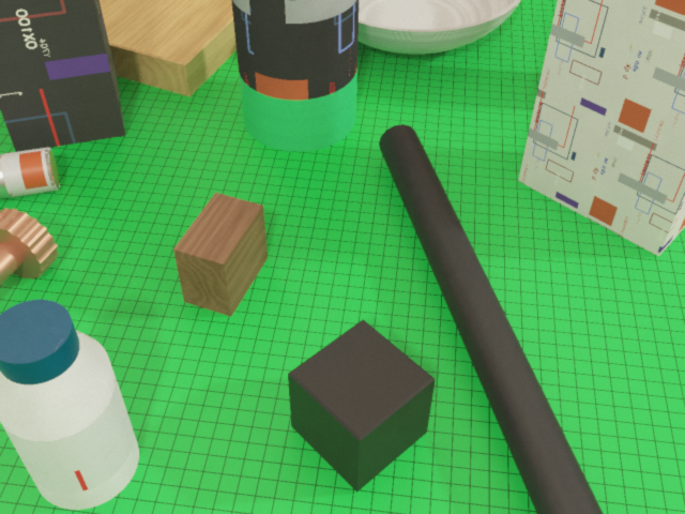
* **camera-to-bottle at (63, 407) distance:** 30.0 centimeters
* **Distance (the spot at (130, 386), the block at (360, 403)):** 12.5 centimeters
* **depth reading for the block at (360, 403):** 33.3 centimeters
